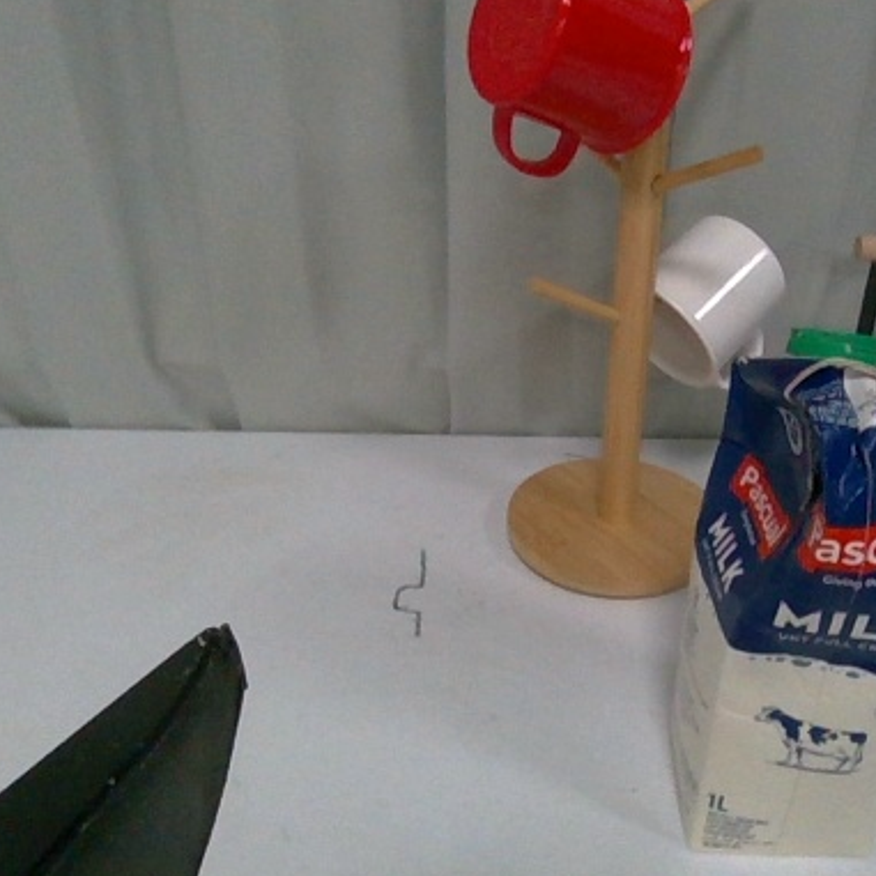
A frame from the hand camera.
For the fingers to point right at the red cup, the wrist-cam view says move up.
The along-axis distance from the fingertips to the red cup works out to 30 cm.
